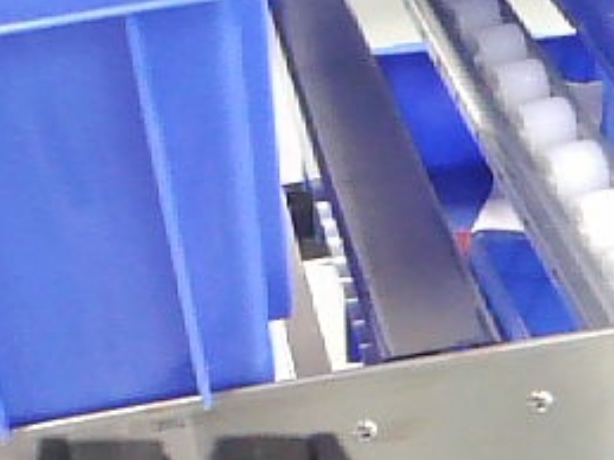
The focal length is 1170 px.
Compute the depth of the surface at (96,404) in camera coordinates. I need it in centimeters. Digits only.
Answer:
37.0
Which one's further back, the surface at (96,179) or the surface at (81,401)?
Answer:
surface at (81,401)
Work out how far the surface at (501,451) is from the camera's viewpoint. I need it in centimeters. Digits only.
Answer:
39.9
